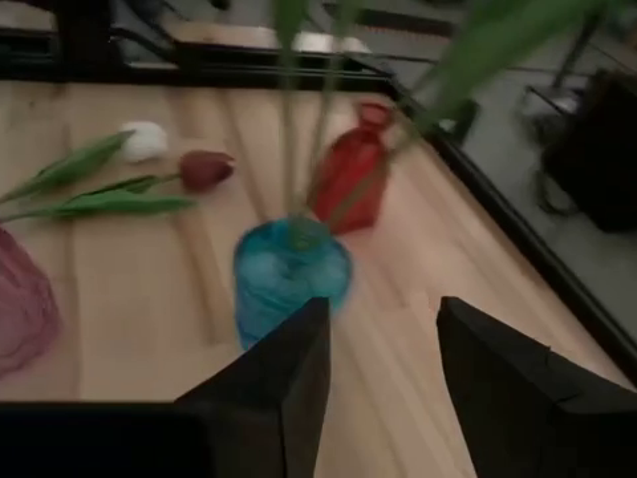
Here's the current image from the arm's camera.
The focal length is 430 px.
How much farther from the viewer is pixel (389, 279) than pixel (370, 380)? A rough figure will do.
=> 68 mm
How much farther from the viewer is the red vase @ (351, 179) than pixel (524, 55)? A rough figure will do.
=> 229 mm
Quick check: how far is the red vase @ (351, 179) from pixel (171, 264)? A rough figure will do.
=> 151 mm
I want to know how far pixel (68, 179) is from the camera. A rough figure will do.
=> 352 mm
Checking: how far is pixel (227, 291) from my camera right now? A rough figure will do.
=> 314 mm
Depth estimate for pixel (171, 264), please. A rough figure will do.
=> 320 mm
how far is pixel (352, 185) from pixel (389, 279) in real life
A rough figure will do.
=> 84 mm
